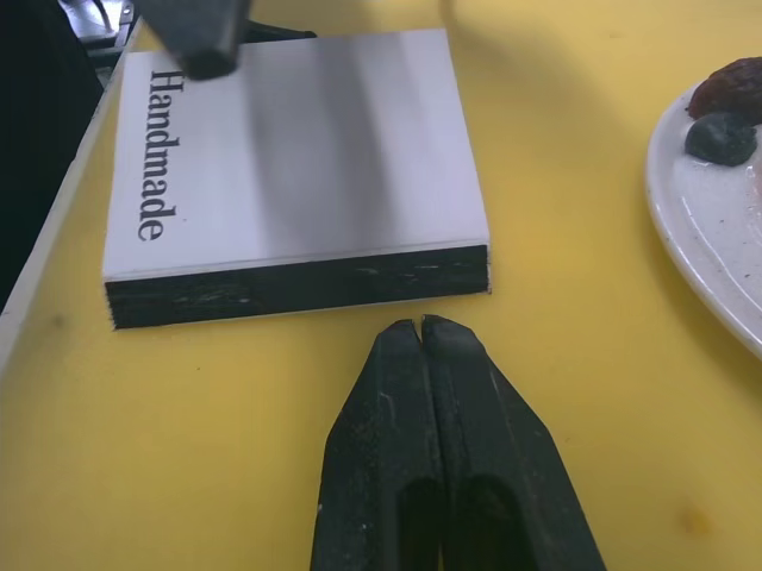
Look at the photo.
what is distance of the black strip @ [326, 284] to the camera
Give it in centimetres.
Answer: 10.1 cm
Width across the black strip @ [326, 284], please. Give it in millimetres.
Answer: 11 mm
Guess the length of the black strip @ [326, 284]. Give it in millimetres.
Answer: 83 mm
